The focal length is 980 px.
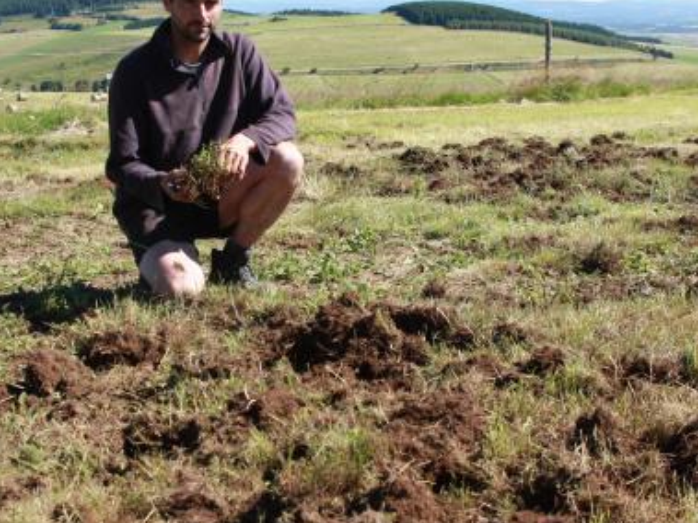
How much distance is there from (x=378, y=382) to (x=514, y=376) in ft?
1.69

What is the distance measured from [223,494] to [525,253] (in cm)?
377

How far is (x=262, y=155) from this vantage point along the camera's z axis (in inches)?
201

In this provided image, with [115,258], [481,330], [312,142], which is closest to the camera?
[481,330]

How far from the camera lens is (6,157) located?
38.7ft

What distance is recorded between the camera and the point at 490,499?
9.47 ft

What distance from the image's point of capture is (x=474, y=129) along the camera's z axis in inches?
539

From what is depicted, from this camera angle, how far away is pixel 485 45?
2450 inches

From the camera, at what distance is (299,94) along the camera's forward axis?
2336 centimetres

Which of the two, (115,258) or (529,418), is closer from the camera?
(529,418)

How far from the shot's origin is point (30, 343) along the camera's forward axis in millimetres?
4353

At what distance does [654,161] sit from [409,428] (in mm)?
7547

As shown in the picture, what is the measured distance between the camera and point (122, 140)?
488 centimetres

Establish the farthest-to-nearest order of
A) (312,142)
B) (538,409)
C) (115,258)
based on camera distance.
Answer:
(312,142) → (115,258) → (538,409)

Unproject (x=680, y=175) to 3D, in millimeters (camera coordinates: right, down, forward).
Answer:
(2992, -776, 9102)

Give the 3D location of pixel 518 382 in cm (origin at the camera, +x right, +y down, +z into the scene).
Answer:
(63, 45, 372)

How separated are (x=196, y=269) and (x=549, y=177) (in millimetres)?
4818

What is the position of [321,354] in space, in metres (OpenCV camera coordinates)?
(-0.11, 0.38, 4.01)

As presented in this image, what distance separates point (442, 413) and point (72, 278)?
3080 mm

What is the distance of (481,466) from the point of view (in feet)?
9.94

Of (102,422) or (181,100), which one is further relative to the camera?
(181,100)

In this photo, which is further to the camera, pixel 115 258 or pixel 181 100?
pixel 115 258

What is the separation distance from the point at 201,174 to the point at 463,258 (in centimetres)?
202
